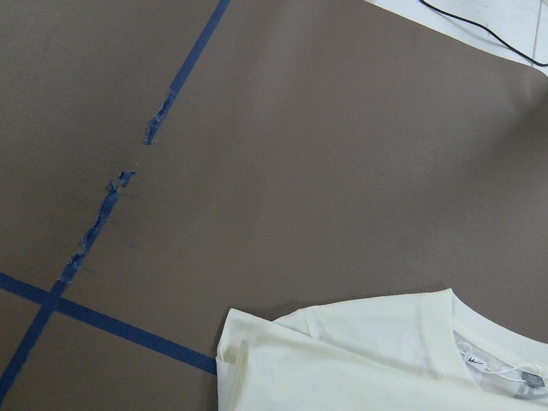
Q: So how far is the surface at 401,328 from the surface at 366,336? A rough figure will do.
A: Straight line: 3 cm.
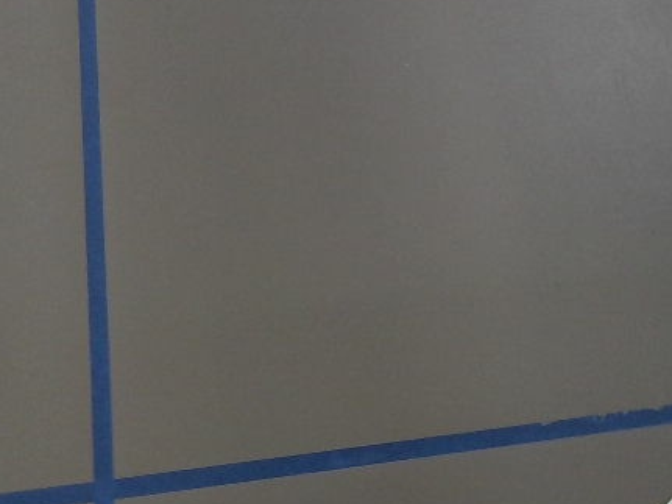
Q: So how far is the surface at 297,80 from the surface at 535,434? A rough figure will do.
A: Straight line: 25 cm.
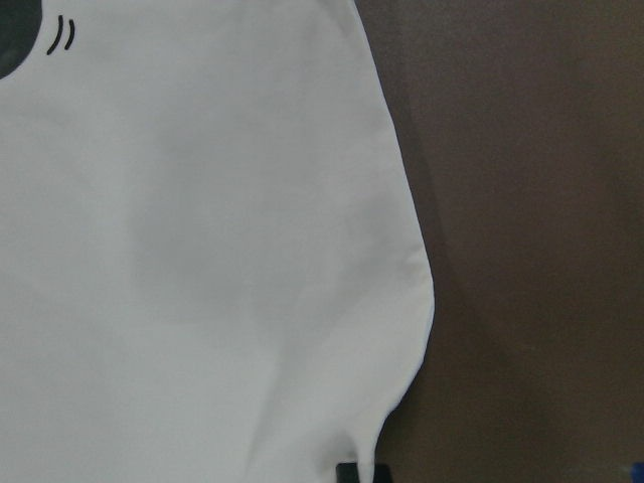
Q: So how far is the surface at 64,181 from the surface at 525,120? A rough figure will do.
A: Straight line: 22 cm.
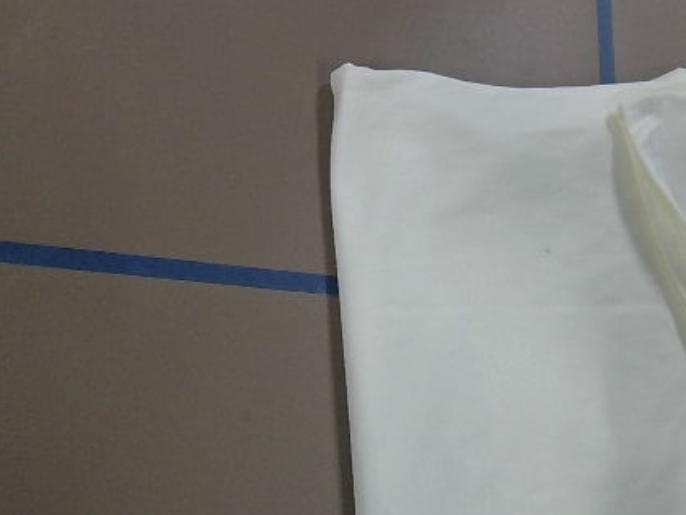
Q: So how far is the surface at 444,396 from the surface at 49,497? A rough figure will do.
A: Straight line: 18 cm.
